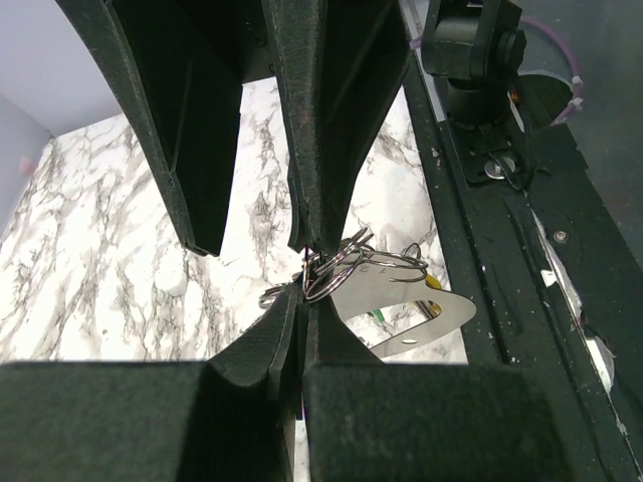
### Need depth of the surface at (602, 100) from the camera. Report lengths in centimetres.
42.3 cm

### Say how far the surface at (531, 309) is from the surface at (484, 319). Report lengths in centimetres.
4.1 cm

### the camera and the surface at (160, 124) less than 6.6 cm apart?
no

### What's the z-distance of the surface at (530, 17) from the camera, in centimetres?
52.5 cm

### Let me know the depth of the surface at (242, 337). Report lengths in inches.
3.7 in

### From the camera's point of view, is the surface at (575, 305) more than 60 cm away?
no

